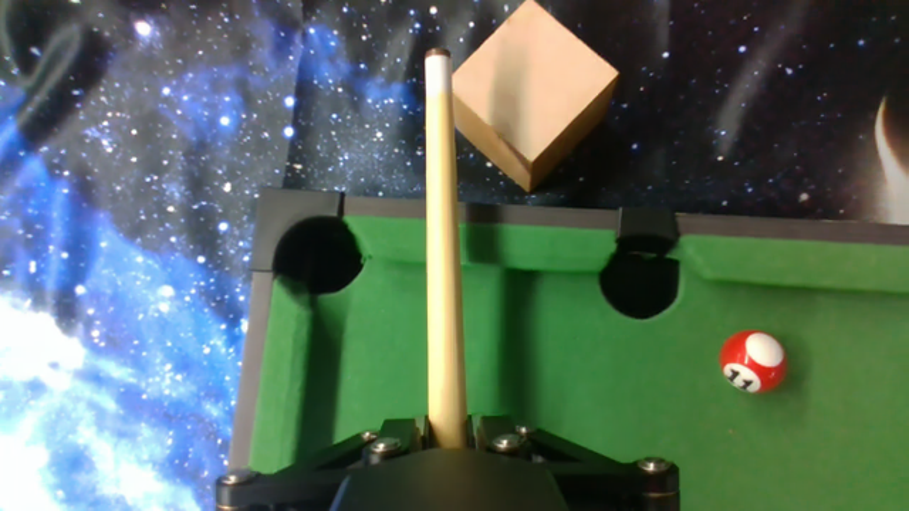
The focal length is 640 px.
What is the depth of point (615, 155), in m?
0.344
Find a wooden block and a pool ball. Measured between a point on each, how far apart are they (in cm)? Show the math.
Wooden block: at (534, 83), depth ≈ 29.5 cm
Pool ball: at (753, 355), depth ≈ 25.1 cm
Gap across the image ≈ 14.3 cm
Depth gap = 29.5 − 25.1 = 4.4 cm
Straight-line distance = √(gap across the image² + depth gap²) = √(14.3² + 4.4²) = 15.0 cm
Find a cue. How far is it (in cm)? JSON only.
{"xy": [446, 395], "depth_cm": 16.9}
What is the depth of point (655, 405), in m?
0.273
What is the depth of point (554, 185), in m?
0.345
